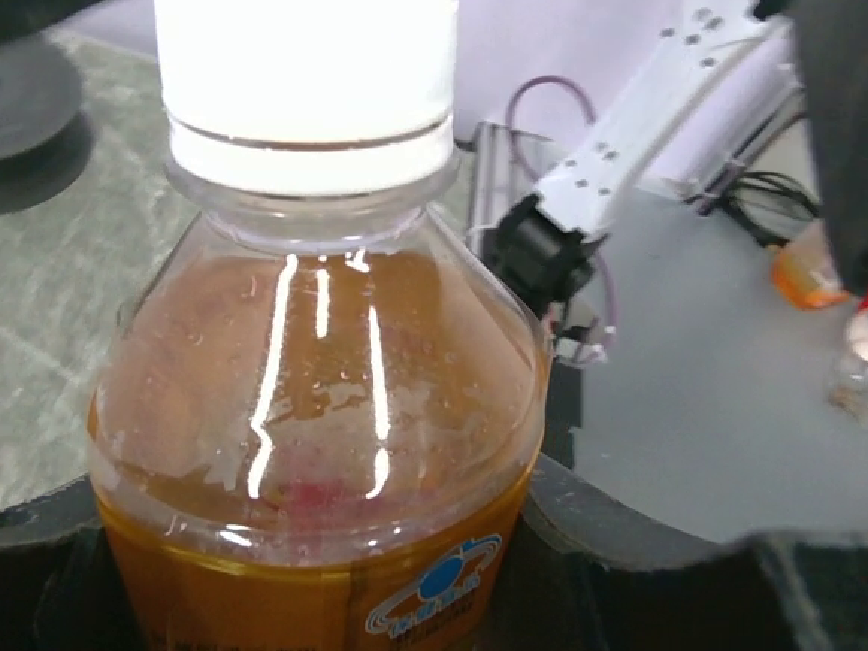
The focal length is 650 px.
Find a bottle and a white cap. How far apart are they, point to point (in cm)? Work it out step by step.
Bottle: at (318, 414), depth ~ 6.3 cm
White cap: at (305, 53), depth ~ 5.3 cm
Difference in the image plane ~ 3.1 cm
Depth difference = 6.3 - 5.3 = 1.0 cm
Straight-line distance = sqrt(difference in the image plane**2 + depth difference**2) = sqrt(3.1**2 + 1.0**2) = 3.3 cm
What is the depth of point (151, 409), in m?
0.066
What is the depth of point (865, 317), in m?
0.726
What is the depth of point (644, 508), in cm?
56.9
